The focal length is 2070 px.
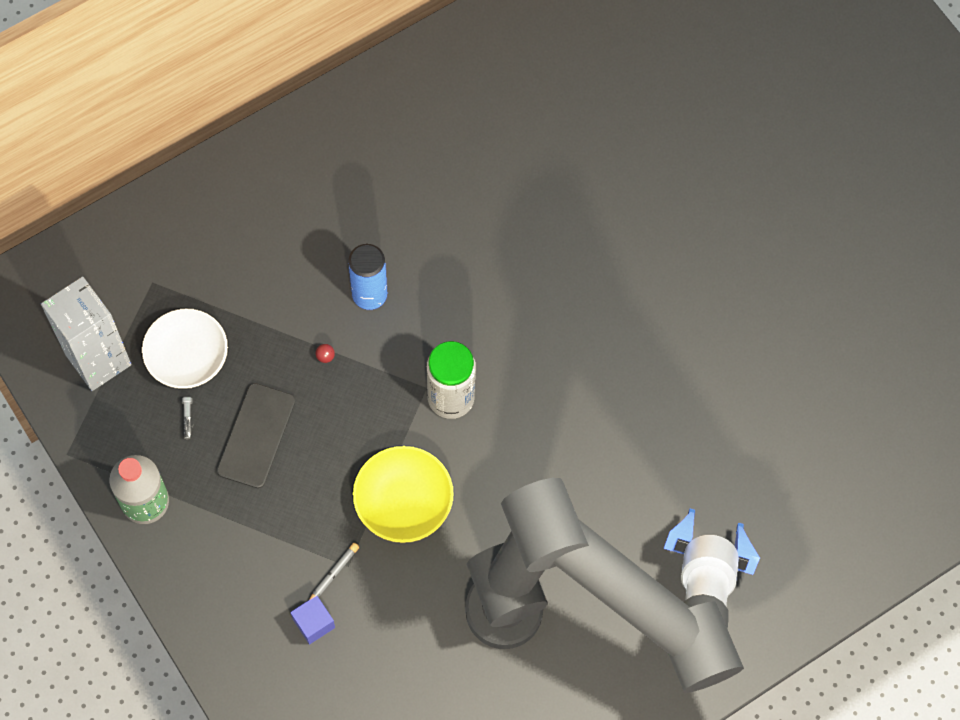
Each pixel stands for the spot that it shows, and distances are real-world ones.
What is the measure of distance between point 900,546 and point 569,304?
605 millimetres

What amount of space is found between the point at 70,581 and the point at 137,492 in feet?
3.347

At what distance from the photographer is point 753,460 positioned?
3.046 meters

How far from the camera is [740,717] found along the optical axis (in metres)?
3.771

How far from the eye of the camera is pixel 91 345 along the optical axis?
2.935m

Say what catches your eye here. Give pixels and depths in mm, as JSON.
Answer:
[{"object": "bolt", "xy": [187, 416], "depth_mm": 3043}, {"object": "bowl", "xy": [403, 494], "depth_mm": 3015}]

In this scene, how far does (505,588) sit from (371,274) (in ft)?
1.751

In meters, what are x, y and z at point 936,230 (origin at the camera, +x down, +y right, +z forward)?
(-0.199, 0.701, 3.182)

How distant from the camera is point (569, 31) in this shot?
329.4 cm

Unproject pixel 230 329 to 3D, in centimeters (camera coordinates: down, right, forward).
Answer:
(-4.6, -37.4, 310.6)

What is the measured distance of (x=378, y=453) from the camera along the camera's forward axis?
3.000 metres

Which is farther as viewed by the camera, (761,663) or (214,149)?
(214,149)

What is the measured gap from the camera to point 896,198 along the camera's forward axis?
320.0 cm

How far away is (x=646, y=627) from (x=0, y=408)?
1.763 meters

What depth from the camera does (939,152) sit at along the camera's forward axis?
322.9 centimetres

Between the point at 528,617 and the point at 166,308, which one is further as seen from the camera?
the point at 166,308

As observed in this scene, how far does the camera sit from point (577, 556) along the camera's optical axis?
2.579 metres

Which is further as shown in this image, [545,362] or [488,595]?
[545,362]
